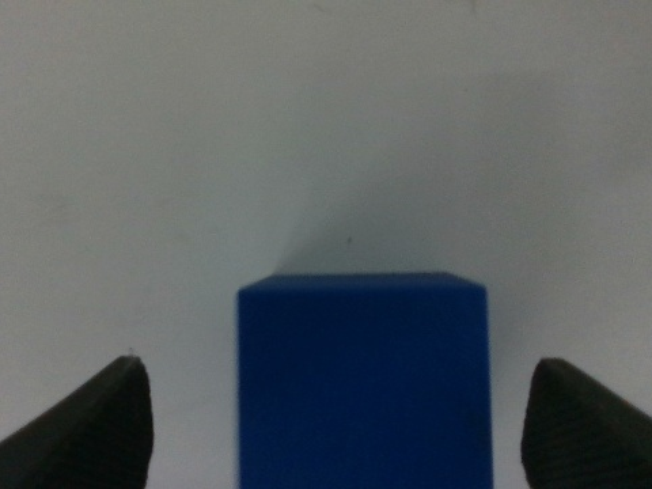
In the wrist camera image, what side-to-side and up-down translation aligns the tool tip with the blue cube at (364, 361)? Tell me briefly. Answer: I'd say 0.7 centimetres right and 0.7 centimetres up.
